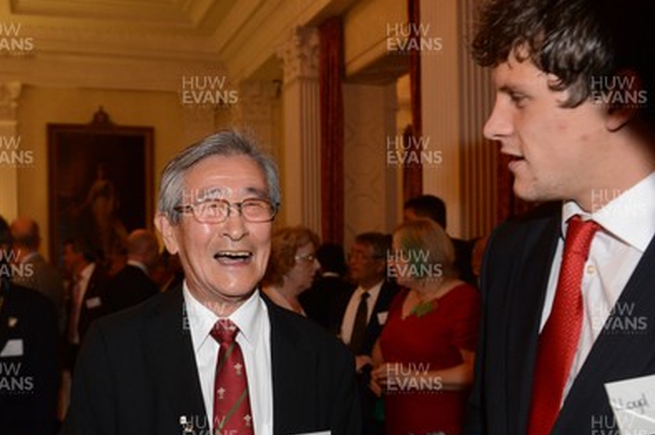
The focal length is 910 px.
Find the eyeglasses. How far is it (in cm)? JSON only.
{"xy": [225, 208], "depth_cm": 118.1}
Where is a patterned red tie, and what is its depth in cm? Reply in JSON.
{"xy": [557, 339], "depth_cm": 96.0}
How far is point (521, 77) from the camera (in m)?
0.995
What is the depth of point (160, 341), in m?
1.157
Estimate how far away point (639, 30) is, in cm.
94.5
